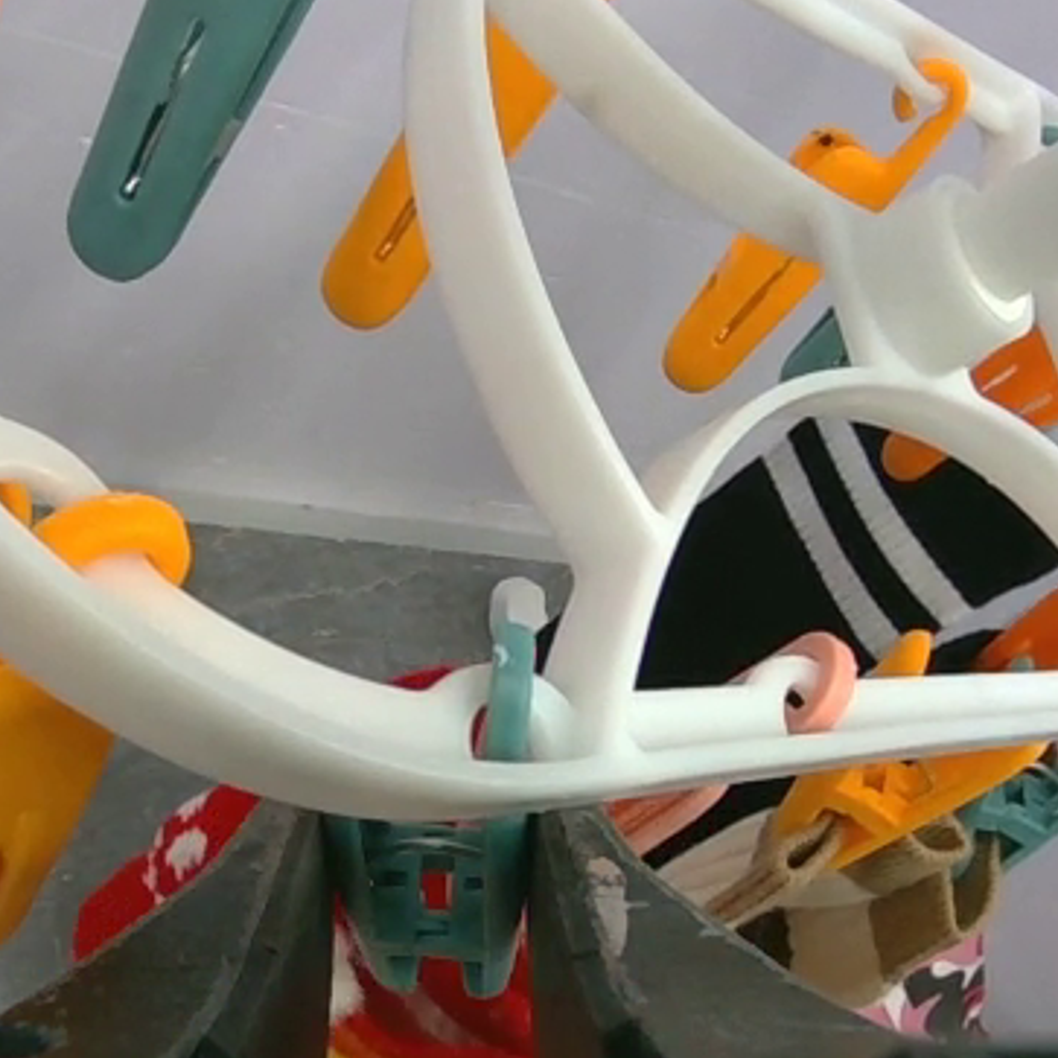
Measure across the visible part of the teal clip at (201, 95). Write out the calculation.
True span ≈ 1.6 cm
Opposite edges: (127, 55), (242, 118)
Span in pixels = √((242 - 127)² + (118 - 55)²) = 131 px
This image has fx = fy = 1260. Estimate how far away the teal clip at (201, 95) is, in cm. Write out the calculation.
Distance = focal length · true span / span in pixels = 1260 · 1.6 / 131 = 15.4 cm
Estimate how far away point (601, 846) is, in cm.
11.4
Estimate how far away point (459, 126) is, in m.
0.12
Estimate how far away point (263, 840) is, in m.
0.12
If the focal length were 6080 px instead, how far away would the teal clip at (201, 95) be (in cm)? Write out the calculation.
Distance = focal length · true span / span in pixels = 6080 · 1.6 / 131 = 74.3 cm
